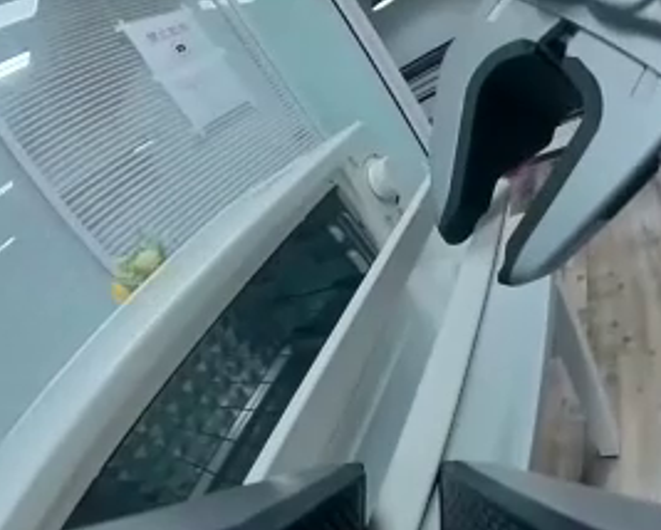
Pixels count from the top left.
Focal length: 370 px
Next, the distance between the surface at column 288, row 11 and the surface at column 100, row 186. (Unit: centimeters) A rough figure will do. approx. 138cm
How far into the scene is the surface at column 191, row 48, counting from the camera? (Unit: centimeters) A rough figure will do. approx. 127cm
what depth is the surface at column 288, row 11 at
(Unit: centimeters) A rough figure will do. approx. 173cm
